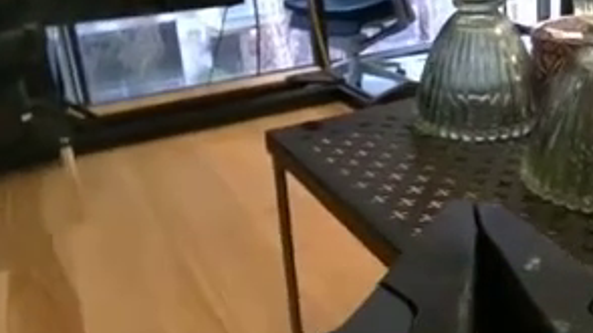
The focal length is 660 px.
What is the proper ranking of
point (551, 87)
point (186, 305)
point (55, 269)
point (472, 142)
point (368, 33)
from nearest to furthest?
point (551, 87)
point (472, 142)
point (186, 305)
point (55, 269)
point (368, 33)

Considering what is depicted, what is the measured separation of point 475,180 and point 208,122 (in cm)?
56.8

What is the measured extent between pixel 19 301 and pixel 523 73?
37.1cm

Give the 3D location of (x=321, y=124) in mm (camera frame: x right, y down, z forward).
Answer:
(14, -22, 333)

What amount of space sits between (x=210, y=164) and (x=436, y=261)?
23.87 inches

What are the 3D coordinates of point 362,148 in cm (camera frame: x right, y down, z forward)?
(3.1, -0.8, 29.7)

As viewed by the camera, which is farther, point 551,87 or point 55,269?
point 55,269

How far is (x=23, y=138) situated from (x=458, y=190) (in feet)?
1.905

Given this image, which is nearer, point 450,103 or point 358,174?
point 358,174

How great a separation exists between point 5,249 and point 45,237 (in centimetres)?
2.8

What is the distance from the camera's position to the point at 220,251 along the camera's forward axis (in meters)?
0.510

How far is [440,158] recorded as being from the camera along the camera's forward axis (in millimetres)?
273

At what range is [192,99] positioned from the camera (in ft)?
2.752

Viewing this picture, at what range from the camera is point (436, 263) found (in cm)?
7.9

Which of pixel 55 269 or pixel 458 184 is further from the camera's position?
pixel 55 269

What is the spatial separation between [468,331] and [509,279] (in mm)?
13

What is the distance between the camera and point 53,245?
55.8 cm

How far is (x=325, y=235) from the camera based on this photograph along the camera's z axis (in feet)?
1.676

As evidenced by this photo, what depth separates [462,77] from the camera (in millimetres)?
295

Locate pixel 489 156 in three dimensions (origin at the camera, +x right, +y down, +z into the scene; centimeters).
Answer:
(8.2, -0.4, 27.0)

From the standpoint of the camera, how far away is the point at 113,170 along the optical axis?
69.1 centimetres

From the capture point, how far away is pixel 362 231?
237mm

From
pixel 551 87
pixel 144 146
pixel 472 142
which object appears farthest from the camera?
pixel 144 146
